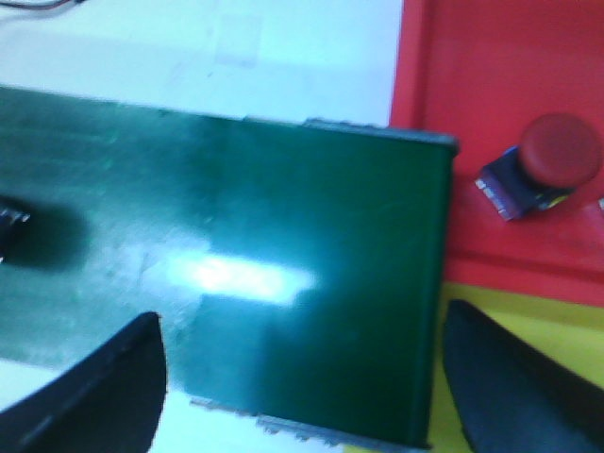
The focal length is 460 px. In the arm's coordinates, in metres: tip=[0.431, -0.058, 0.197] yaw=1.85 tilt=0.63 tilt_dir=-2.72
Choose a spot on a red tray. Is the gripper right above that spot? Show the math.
Red tray: pixel (491, 85)
Spot straight below the gripper: (330, 341)
Offset right in the picture ≈ 0.110 m
Offset up in the picture ≈ 0.161 m
Picture right, in the arm's axes = (cos(yaw), sin(yaw)) = (cos(1.85), sin(1.85)) = (-0.276, 0.961)
Picture up, in the arm's axes = (-sin(yaw), cos(yaw)) = (-0.961, -0.276)
Move = offset right × picture right + offset up × picture up = 0.110 × (-0.276, 0.961) + 0.161 × (-0.961, -0.276) = (-0.185, 0.061) m
Target = tip + move = (0.431, -0.058) + (-0.185, 0.061) = (0.246, 0.003) m
Distance to move = √((-0.185)² + 0.061²) = 0.195 m
Lined up (within 0.02 m)? 0.195 ≥ 0.02, so no
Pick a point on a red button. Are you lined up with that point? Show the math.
Red button: pixel (547, 165)
Spot straight below the gripper: (330, 341)
Offset right in the picture ≈ 0.104 m
Offset up in the picture ≈ 0.076 m
Picture right, in the arm's axes = (cos(yaw), sin(yaw)) = (cos(1.85), sin(1.85)) = (-0.276, 0.961)
Picture up, in the arm's axes = (-sin(yaw), cos(yaw)) = (-0.961, -0.276)
Move = offset right × picture right + offset up × picture up = 0.104 × (-0.276, 0.961) + 0.076 × (-0.961, -0.276) = (-0.102, 0.079) m
Target = tip + move = (0.431, -0.058) + (-0.102, 0.079) = (0.329, 0.021) m
Distance to move = √((-0.102)² + 0.079²) = 0.129 m
Lined up (within 0.02 m)? 0.129 ≥ 0.02, so no
